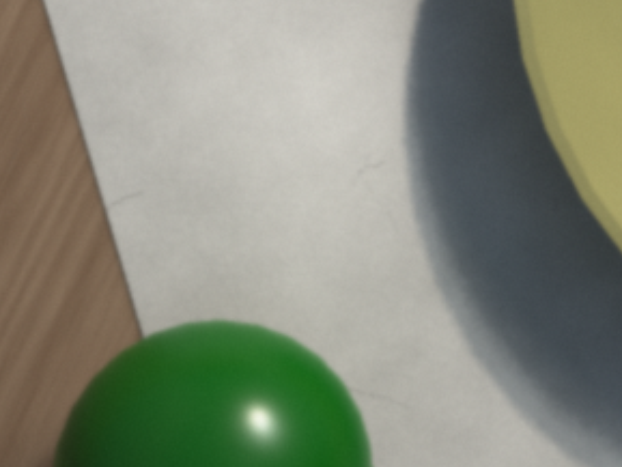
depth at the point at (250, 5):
11 in
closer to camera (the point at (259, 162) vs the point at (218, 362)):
The point at (218, 362)
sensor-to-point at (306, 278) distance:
11 in
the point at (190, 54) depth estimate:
11 in
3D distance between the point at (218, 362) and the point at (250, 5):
3 in
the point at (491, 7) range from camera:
11 in
